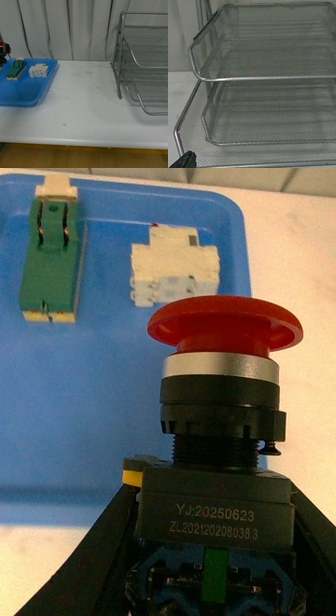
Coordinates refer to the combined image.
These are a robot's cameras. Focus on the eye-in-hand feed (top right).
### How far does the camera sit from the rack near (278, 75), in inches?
15.2 inches

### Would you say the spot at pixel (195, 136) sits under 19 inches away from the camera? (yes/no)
yes

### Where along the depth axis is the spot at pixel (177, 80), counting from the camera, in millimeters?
737 millimeters

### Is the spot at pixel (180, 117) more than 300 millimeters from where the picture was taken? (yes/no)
yes

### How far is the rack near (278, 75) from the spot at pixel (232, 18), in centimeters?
33.6 centimeters

